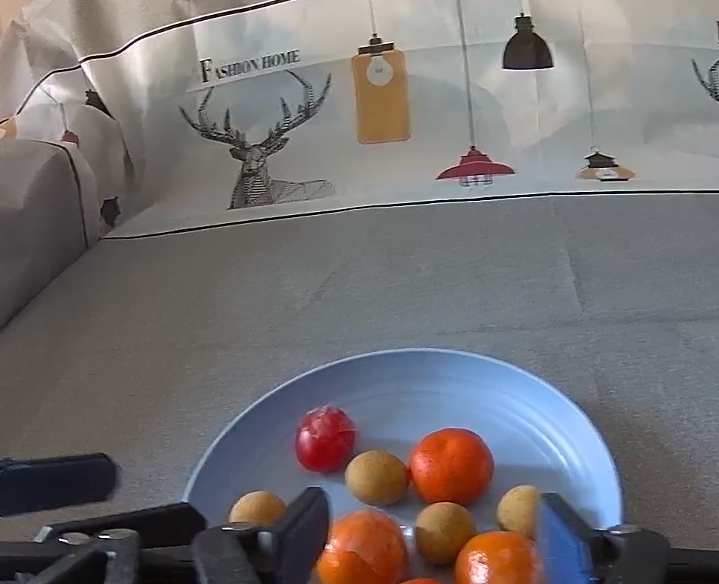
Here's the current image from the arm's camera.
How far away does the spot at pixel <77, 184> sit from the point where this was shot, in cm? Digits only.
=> 54.8
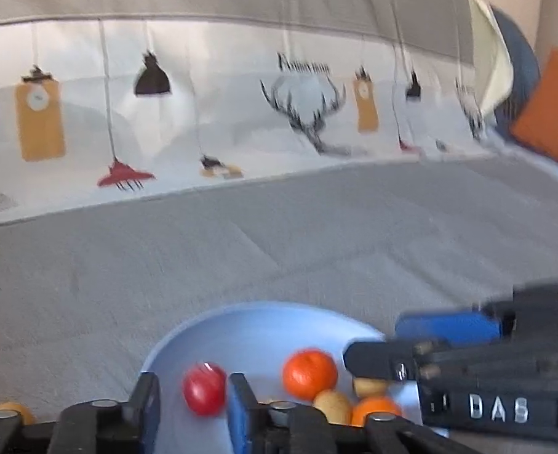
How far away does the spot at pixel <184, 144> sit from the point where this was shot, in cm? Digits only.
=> 67.2
